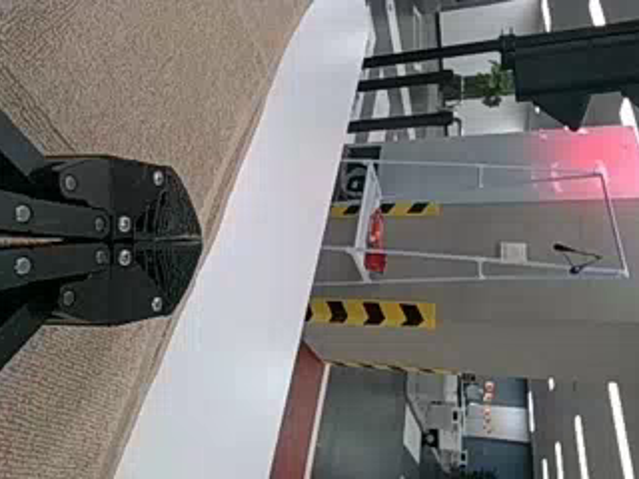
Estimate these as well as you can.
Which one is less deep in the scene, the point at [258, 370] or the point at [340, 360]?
The point at [258, 370]
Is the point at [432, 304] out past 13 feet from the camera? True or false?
False
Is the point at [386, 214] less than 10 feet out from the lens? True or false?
True
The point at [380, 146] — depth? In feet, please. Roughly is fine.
9 feet
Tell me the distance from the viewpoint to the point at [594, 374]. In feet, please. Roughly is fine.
7 feet
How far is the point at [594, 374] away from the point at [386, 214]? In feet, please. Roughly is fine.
5 feet
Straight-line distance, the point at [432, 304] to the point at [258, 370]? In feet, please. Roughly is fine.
6 feet
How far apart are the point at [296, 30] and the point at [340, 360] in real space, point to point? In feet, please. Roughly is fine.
8 feet
